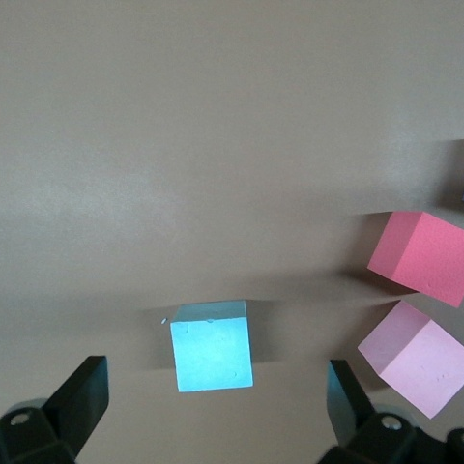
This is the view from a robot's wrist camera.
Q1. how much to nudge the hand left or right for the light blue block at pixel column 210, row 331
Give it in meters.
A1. 0.015 left

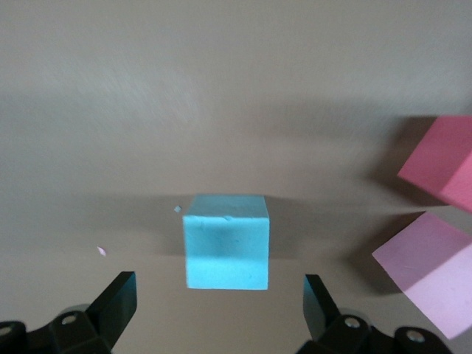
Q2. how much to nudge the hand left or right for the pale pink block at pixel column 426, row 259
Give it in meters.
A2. 0.158 right

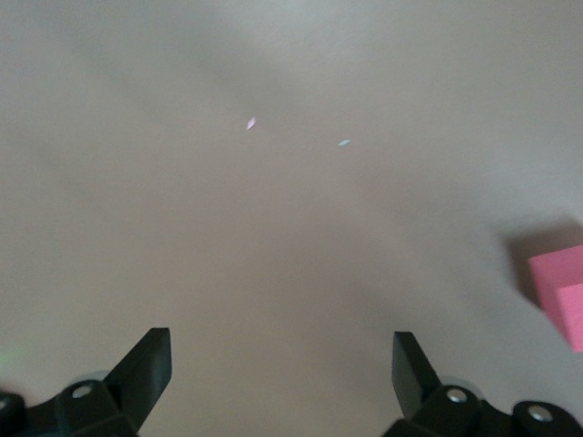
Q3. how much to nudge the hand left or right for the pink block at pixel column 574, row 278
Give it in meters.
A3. 0.220 right

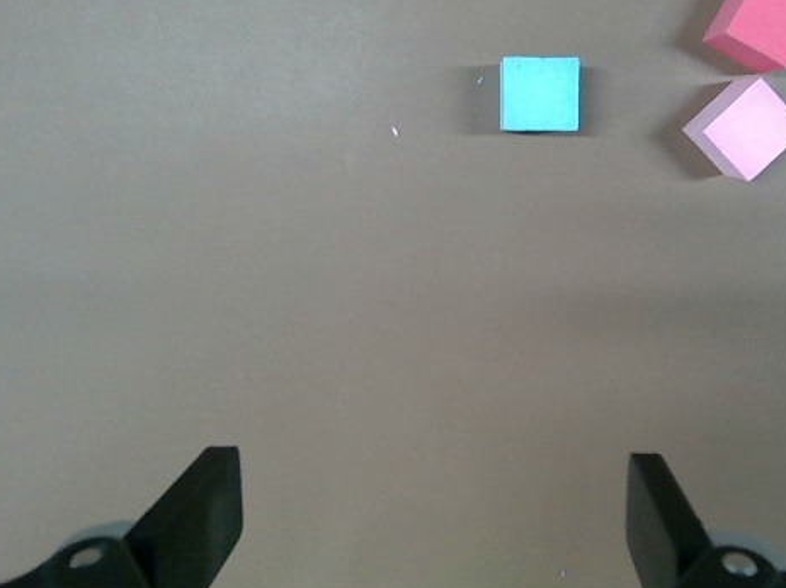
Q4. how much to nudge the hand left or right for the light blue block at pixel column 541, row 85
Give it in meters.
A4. 0.063 right

